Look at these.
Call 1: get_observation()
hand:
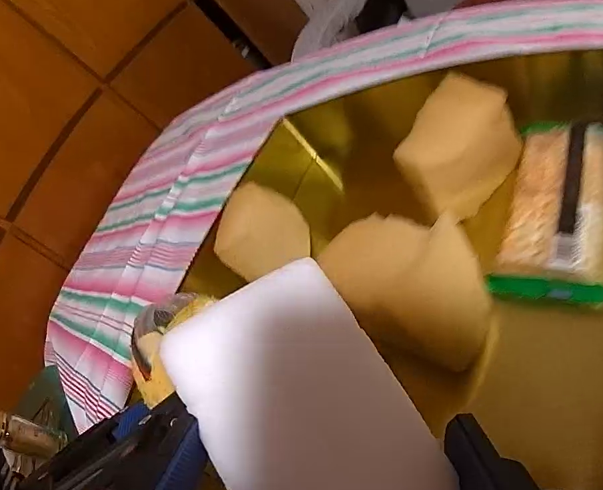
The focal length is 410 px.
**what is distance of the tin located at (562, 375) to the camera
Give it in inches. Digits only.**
5.5

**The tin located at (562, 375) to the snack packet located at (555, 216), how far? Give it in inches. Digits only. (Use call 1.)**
2.8

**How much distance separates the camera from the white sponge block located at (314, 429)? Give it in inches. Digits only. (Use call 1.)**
4.1

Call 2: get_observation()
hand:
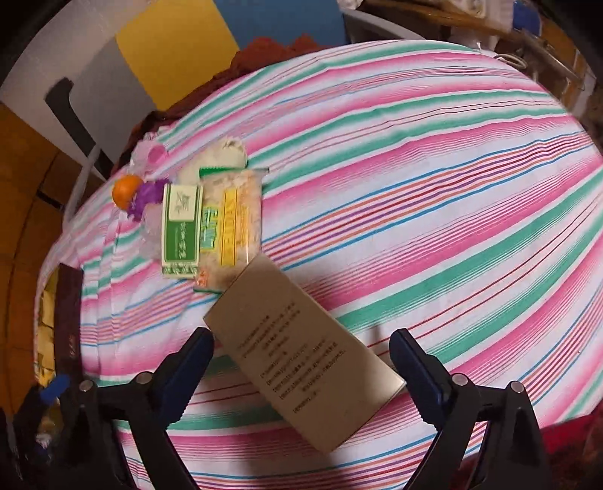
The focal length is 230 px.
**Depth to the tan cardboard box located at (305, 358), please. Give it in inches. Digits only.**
3.8

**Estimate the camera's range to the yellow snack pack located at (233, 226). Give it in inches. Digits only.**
6.3

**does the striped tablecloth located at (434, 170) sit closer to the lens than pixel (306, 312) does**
no

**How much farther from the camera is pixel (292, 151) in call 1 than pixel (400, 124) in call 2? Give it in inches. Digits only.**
5.8

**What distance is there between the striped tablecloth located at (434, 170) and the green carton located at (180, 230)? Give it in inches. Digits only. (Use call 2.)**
8.3

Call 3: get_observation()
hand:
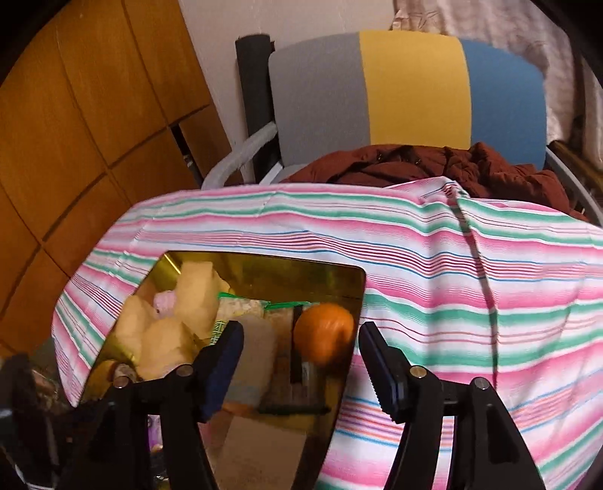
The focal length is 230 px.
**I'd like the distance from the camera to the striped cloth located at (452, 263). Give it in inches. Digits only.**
8.7

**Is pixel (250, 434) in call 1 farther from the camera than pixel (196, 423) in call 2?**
no

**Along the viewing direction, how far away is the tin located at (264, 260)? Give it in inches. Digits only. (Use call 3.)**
9.0

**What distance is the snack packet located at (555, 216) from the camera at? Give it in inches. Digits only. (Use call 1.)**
6.4

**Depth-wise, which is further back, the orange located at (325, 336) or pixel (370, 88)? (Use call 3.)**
pixel (370, 88)

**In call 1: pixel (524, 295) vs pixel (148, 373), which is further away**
pixel (148, 373)

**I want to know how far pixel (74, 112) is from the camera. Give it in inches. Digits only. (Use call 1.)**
30.3

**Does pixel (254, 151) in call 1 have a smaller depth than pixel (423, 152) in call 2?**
no

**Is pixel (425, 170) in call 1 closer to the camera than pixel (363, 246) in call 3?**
yes

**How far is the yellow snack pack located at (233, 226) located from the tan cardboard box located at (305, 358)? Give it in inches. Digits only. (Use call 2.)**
4.1

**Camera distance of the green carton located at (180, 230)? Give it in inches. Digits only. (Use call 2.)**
6.0

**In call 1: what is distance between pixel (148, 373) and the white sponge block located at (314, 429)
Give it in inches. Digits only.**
4.7

